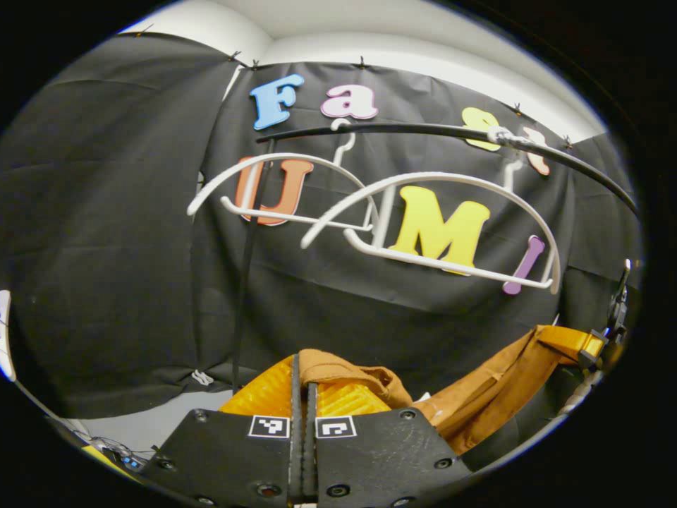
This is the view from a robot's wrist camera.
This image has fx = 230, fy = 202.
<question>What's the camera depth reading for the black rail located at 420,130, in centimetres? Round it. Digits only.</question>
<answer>23</answer>
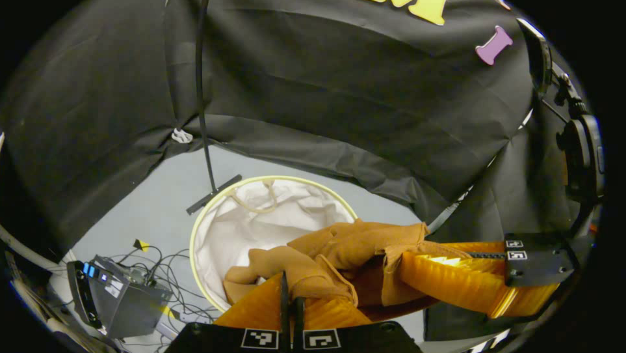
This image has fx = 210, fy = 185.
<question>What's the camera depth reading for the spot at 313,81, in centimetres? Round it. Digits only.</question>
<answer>66</answer>
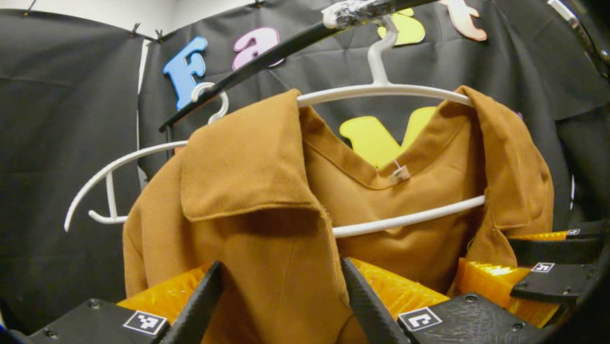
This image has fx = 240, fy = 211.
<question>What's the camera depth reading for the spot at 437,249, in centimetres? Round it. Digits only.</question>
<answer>15</answer>
